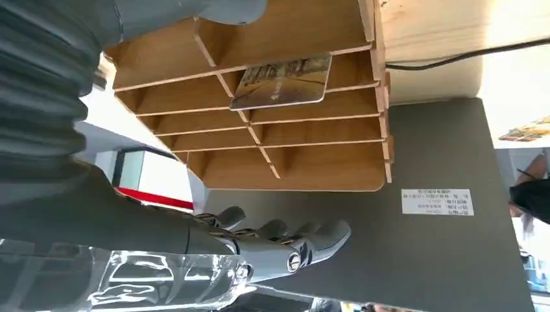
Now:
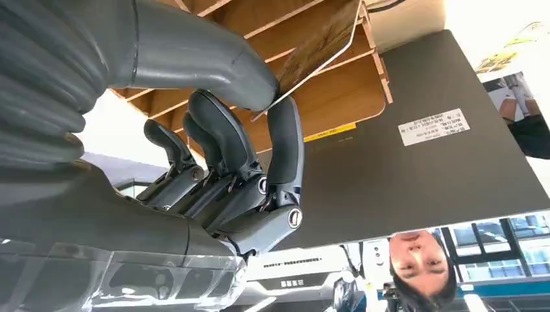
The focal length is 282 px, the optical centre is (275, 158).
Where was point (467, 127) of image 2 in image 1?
[471, 213]
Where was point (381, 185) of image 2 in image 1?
[368, 248]
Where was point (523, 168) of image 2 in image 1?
[517, 276]
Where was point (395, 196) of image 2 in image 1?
[380, 264]
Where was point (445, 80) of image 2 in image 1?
[462, 155]
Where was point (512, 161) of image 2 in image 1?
[507, 264]
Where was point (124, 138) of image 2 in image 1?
[137, 124]
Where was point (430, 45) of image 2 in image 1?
[456, 111]
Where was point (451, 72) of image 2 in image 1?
[471, 147]
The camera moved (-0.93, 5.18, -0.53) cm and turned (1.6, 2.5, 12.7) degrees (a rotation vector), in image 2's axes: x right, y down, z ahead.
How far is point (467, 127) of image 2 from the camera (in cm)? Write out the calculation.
In image 1: (471, 213)
Lens distortion: small
With the camera's turn undone = (471, 213) rotated by (-1.6, -2.5, -12.7) degrees = (462, 177)
Shift in y = 177 − 127 = 50 px
Pixels from centre = 177 − 158 = 19 px
Depth = (focal length × move down − pixels from centre × move ahead) ÷ shift = (282 × 5.18 − 19 × (-0.53)) ÷ 50 = (1460.76 − (-10.07)) ÷ 50 = 1470.83 ÷ 50 = 29.4 cm
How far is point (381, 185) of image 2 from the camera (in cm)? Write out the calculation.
In image 1: (368, 248)
Lens distortion: small
With the camera's turn undone = (368, 248) rotated by (-1.6, -2.5, -12.7) degrees = (373, 234)
Shift in y = 234 − 185 = 49 px
Pixels from centre = 234 − 158 = 76 px
Depth = (focal length × move down − pixels from centre × move ahead) ÷ shift = (282 × 5.18 − 76 × (-0.53)) ÷ 49 = (1460.76 − (-40.28)) ÷ 49 = 1501.04 ÷ 49 = 30.6 cm
